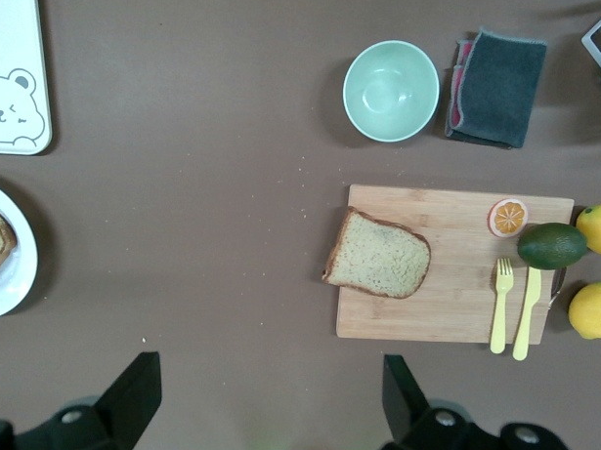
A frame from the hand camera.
**In this picture, how far from the camera is the surface at (435,157)? Tell me briefly.**
The surface at (435,157) sits 54.1 centimetres from the camera.

**Report the depth value at the surface at (478,253). Answer in a sentence.**
In camera coordinates, the surface at (478,253) has a depth of 56.0 centimetres.

**Tell me: the surface at (380,44) or the surface at (77,181), which is nearer the camera? Answer in a sentence.**
Between the surface at (77,181) and the surface at (380,44), the nearer to the camera turns out to be the surface at (380,44).

**How far would I have to move to get from the surface at (380,44) to the surface at (77,181) in a straight line? Answer in a sentence.**
A straight line from the surface at (380,44) to the surface at (77,181) would be 45.0 centimetres long.

